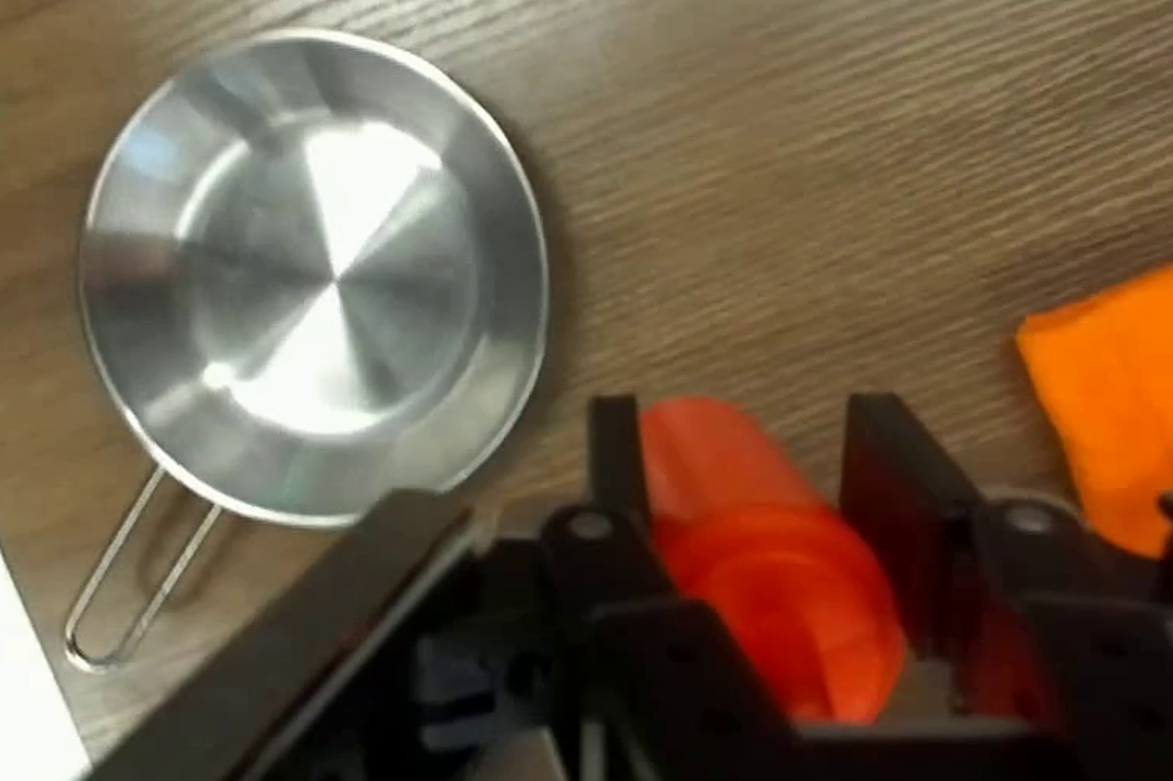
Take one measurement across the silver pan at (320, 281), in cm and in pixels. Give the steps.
Actual size ≈ 13.4 cm
Opposite edges: (88, 345), (540, 364)
Size in pixels = √((540 - 88)² + (364 - 345)²) = 452 px
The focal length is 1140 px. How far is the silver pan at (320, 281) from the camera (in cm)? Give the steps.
Distance from the camera = focal length · actual size / size in pixels = 1140 · 13.4 / 452 = 33.8 cm
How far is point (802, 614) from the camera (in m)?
0.133
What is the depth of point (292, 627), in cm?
10.8
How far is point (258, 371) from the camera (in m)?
0.349
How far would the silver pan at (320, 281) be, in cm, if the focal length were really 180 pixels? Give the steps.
Distance from the camera = focal length · actual size / size in pixels = 180 · 13.4 / 452 = 5.3 cm
